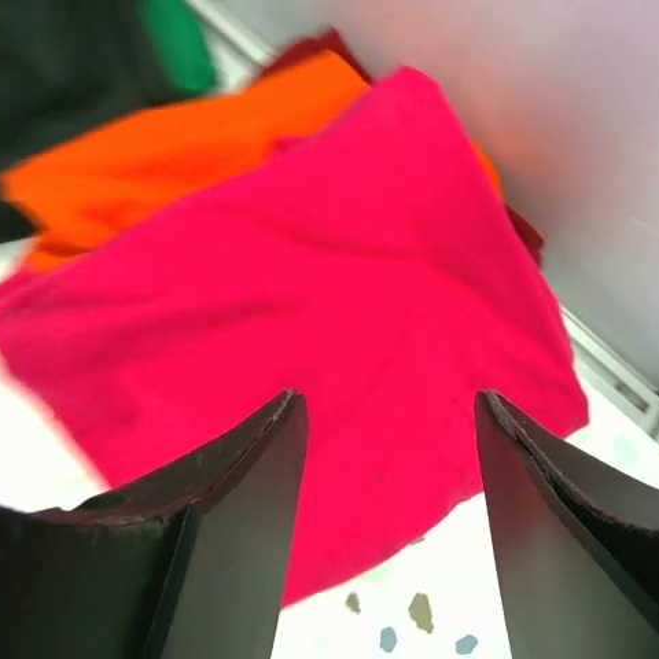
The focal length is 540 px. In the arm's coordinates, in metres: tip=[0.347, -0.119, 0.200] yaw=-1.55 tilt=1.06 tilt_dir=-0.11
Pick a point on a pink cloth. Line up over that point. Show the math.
Pink cloth: pixel (357, 273)
Going straight down, the gripper lands at: (337, 415)
Offset right in the image ~ 0.007 m
Offset up in the image ~ 0.068 m
Image right, in the arm's axes = (cos(yaw), sin(yaw)) = (cos(-1.55), sin(-1.55)) = (0.021, -1.000)
Image up, in the arm's axes = (-sin(yaw), cos(yaw)) = (1.000, 0.021)
Move = offset right * image right + offset up * image up = 0.007 * (0.021, -1.000) + 0.068 * (1.000, 0.021) = (0.068, -0.006) m
Target = tip + move = (0.347, -0.119) + (0.068, -0.006) = (0.415, -0.125) m
Distance to move = sqrt(0.068**2 + (-0.006)**2) = 0.068 m
Lined up before moving (within 0.02 m)? 0.068 >= 0.02, so no
